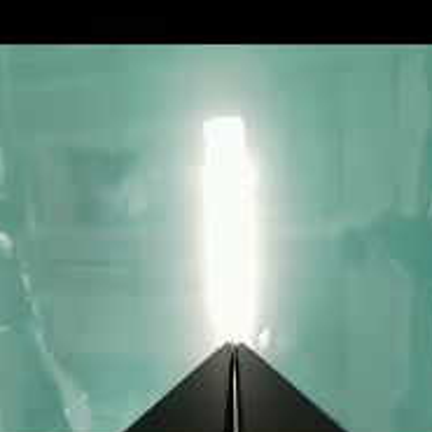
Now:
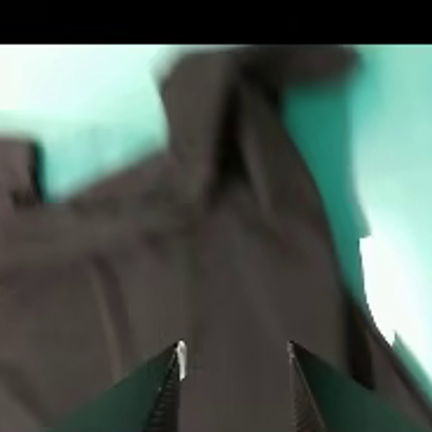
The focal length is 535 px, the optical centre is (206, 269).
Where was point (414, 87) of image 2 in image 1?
out of view
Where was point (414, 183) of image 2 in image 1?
out of view
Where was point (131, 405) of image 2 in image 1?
on the gripper
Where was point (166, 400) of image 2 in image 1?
on the gripper
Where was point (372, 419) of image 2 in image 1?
on the gripper
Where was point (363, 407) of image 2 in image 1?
on the gripper
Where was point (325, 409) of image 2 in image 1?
on the gripper
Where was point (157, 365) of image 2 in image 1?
on the gripper
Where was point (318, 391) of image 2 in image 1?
on the gripper
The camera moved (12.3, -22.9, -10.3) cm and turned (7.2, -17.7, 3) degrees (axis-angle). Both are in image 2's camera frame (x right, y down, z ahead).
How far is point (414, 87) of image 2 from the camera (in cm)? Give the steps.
Match in image 1: out of view, so can't triangulate
Depth by eye ≈ 29.8 cm
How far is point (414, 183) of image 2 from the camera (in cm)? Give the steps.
Match in image 1: out of view, so can't triangulate
Depth by eye ≈ 30.3 cm
